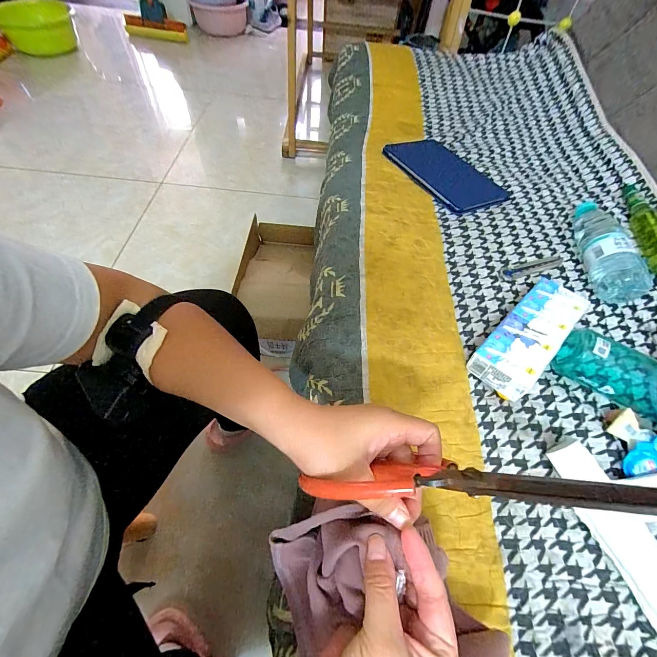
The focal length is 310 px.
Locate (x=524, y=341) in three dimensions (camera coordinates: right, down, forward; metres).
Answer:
(0.259, 0.017, 0.407)

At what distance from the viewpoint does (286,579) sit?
0.32 m

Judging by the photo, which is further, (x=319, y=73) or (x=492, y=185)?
(x=319, y=73)

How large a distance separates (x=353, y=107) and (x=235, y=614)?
1196 mm

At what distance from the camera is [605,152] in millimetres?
727

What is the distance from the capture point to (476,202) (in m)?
0.62

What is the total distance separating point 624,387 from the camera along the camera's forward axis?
43.4 centimetres

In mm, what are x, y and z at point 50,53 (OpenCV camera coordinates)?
(-1612, -1594, 1785)

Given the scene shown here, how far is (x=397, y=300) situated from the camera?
0.46 meters

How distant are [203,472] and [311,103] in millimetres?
2382

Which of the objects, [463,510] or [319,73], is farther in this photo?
[319,73]

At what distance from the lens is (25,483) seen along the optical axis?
0.662 feet

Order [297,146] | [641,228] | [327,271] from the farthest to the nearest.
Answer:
[297,146]
[641,228]
[327,271]

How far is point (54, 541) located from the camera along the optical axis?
0.727ft

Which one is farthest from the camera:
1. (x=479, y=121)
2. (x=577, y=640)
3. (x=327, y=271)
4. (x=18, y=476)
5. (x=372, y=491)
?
(x=479, y=121)

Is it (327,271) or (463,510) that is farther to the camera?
(327,271)

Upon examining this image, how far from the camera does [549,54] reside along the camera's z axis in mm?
962

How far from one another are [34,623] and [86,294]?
223 millimetres

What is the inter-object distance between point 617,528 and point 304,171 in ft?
4.46

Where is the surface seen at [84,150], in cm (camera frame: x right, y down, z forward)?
(-106.6, -78.0, 134.9)

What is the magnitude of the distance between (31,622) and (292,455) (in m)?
0.20

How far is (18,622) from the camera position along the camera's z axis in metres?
0.19

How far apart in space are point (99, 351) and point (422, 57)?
1.26 m
